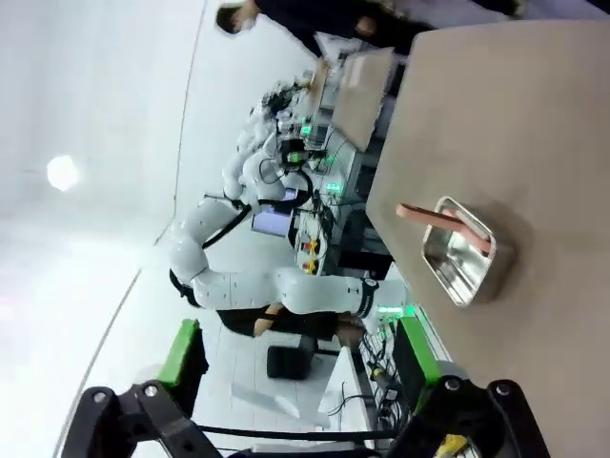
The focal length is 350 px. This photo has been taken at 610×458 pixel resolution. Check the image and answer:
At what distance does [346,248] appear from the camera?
2.400 meters

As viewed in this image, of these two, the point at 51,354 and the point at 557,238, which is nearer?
the point at 557,238

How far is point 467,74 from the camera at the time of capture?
0.615 m

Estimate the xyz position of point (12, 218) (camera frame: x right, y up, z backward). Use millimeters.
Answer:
(-4265, 249, -3713)

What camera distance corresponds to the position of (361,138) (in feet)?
6.403

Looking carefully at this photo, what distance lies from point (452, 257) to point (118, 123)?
15.153 ft

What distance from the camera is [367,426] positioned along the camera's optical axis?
40.24 inches

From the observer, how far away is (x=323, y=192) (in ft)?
6.931

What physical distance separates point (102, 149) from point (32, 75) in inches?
64.05

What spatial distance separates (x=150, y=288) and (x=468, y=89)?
3544 millimetres

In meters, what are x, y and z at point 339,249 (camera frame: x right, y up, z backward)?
(0.215, -0.093, -2.241)

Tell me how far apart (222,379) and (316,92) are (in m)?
3.341

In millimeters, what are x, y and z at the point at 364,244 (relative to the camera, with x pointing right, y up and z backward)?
(410, -67, -2432)

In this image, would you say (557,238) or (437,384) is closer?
(437,384)

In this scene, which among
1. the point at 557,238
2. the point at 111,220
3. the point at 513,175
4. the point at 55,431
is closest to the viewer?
the point at 557,238

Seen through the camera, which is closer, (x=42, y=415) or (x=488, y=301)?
(x=488, y=301)

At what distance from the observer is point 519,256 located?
437 mm

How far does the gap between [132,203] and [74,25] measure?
8.924 feet

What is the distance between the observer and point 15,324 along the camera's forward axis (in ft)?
7.740

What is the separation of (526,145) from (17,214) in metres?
5.740

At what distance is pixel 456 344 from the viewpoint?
1.790 feet

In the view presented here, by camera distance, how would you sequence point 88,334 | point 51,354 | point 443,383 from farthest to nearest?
1. point 88,334
2. point 51,354
3. point 443,383

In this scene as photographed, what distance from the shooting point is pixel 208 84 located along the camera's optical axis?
3.941m
